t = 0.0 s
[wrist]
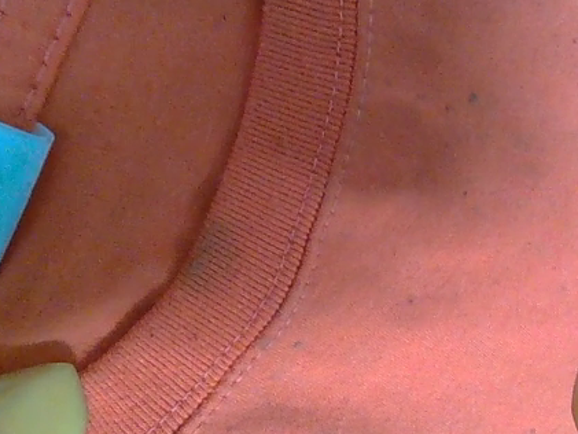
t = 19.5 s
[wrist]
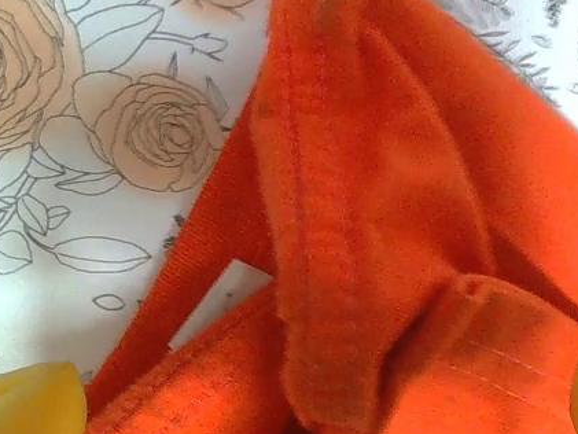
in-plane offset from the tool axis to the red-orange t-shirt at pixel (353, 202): 0.5 centimeters to the right and 2.3 centimeters up
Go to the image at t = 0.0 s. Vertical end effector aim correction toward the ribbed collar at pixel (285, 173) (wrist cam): Up
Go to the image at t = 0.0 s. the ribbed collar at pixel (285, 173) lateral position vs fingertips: 0.8 centimeters to the left
